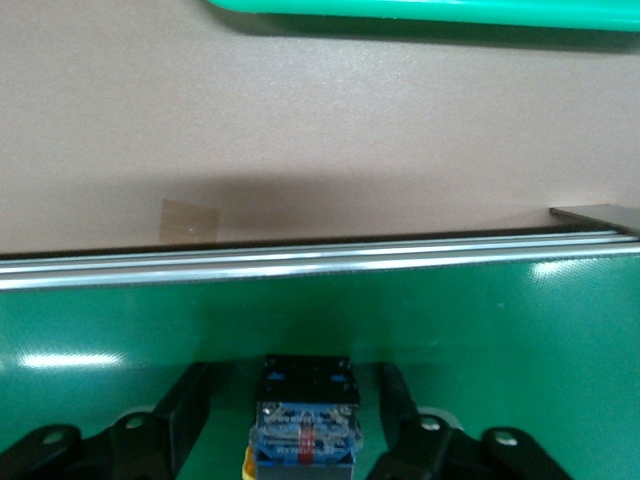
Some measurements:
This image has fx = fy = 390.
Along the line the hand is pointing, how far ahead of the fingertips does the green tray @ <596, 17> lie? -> 1.0 centimetres
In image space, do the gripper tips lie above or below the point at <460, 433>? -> above
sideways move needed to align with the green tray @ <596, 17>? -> right 12.3 centimetres
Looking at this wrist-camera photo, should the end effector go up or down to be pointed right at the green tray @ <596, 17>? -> up
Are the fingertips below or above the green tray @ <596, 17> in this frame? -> below
